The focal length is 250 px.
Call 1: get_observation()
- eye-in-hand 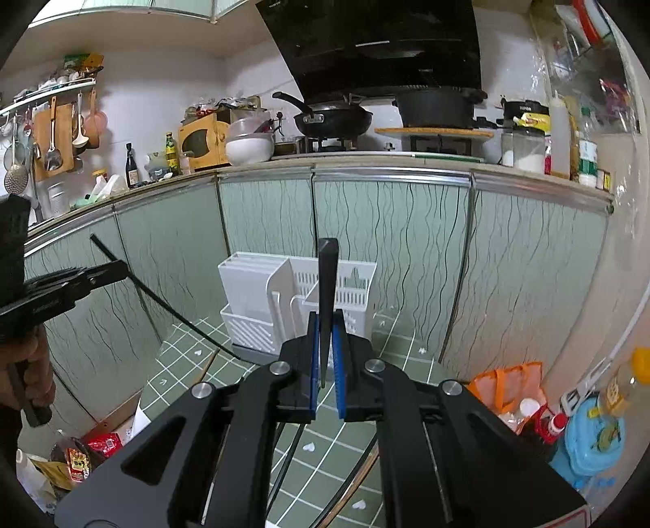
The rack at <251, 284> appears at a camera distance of 36.2 cm.
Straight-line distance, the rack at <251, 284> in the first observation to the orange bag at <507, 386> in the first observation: 68.0 cm.
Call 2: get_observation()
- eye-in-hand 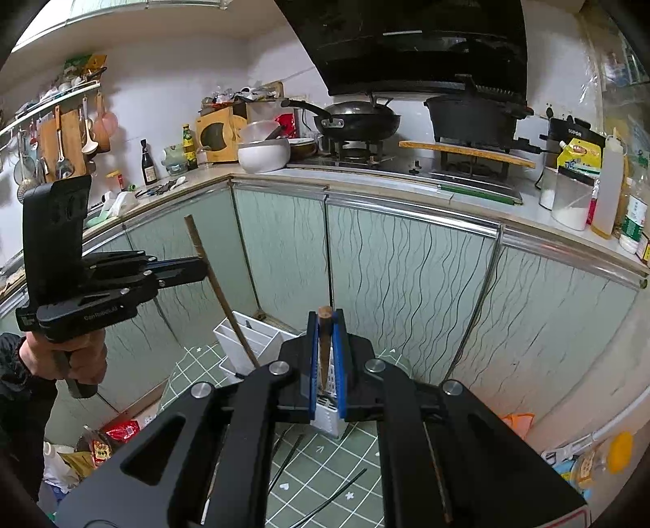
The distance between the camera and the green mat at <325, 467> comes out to 31.9 cm.
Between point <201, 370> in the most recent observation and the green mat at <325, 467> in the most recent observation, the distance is 35.8 cm.
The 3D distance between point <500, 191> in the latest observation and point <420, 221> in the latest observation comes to 22.9 cm.
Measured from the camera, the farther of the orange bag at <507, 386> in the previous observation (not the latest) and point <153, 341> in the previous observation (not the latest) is point <153, 341> in the previous observation (not the latest).
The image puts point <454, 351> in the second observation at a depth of 59.9 cm.
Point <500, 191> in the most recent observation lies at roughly 47.1 cm from the camera.
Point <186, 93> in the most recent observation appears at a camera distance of 102.3 cm.
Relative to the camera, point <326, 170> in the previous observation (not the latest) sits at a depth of 68.2 cm.
